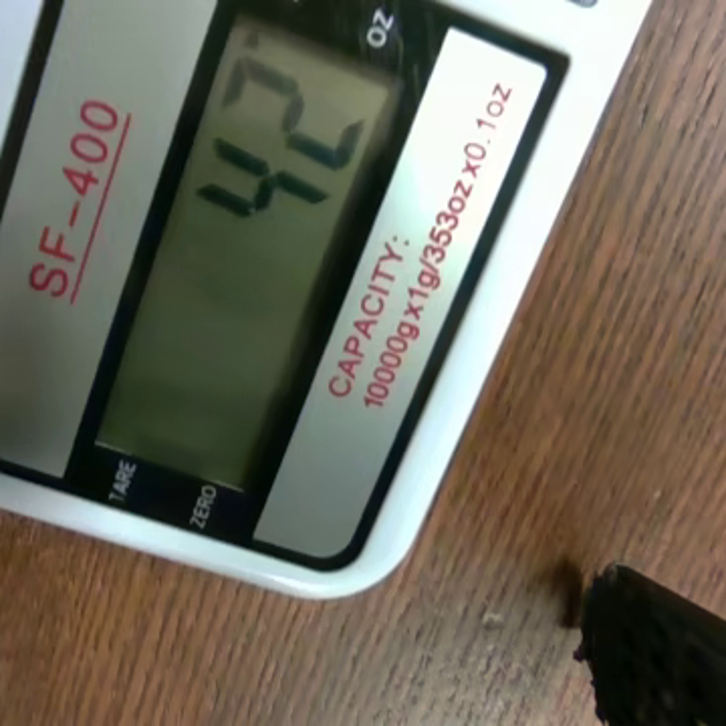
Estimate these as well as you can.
The z-distance from the camera to the white digital kitchen scale at pixel (95, 255) is 75 mm.
Relative to the gripper, the white digital kitchen scale at pixel (95, 255) is on the left.
In the gripper frame, the vertical correction needed to align with the white digital kitchen scale at pixel (95, 255) is 51 mm up.
